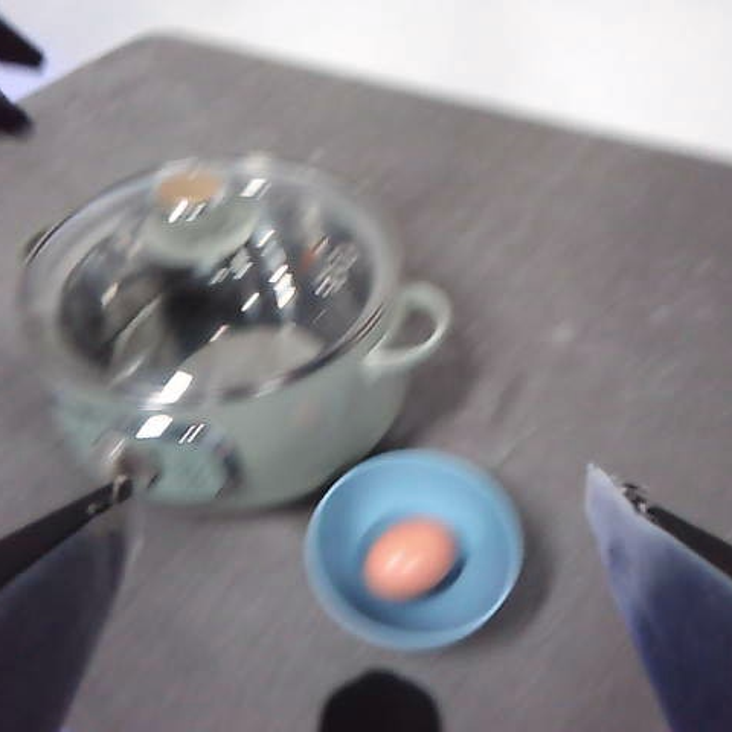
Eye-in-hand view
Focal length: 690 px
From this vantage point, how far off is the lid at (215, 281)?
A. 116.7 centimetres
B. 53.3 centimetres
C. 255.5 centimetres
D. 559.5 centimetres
B
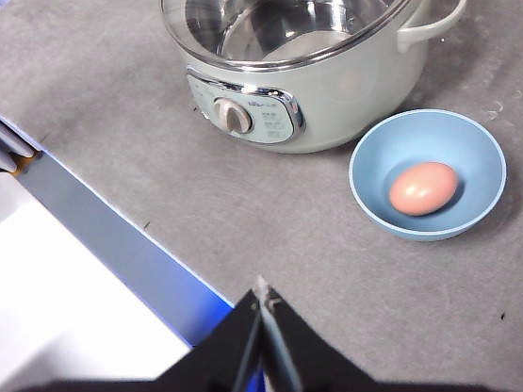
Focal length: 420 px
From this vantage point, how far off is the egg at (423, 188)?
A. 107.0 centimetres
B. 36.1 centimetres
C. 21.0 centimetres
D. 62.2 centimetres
B
